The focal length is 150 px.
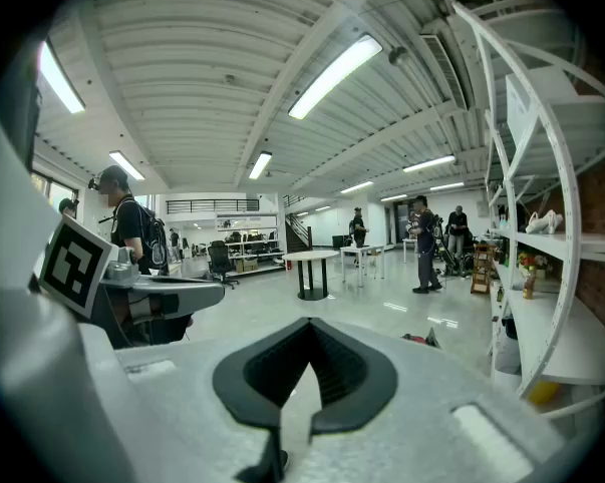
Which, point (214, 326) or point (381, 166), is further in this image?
point (381, 166)

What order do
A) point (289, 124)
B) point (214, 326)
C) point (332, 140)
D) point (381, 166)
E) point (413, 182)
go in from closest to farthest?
point (214, 326) → point (289, 124) → point (332, 140) → point (381, 166) → point (413, 182)

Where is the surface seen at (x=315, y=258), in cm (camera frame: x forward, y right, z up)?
(222.8, 19.2, -24.6)

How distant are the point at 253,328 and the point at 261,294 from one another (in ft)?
3.82

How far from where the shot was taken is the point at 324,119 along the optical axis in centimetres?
203.8

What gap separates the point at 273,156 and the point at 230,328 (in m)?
3.33

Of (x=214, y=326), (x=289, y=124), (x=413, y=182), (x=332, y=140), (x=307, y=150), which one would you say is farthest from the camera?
(x=413, y=182)

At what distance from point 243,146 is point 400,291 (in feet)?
12.99

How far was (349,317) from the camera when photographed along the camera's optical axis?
69.88 inches

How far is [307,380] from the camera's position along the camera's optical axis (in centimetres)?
91.1

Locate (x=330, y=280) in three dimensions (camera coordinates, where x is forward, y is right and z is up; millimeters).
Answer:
(3422, 648, -900)

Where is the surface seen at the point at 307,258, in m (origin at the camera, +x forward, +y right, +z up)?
(2.240, 0.074, -0.247)

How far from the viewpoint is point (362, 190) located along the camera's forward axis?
5.11m

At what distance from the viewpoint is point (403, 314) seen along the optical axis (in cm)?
159.6

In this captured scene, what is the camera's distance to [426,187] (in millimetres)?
4404

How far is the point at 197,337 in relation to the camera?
1449mm

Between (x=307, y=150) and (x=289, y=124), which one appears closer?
(x=289, y=124)

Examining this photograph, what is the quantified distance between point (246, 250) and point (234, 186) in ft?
6.48

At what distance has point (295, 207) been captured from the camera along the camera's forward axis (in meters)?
5.73

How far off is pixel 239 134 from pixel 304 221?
13.457ft

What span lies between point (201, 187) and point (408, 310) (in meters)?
5.50

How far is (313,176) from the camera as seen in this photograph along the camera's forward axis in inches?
161.66

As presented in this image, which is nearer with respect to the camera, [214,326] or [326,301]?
[214,326]
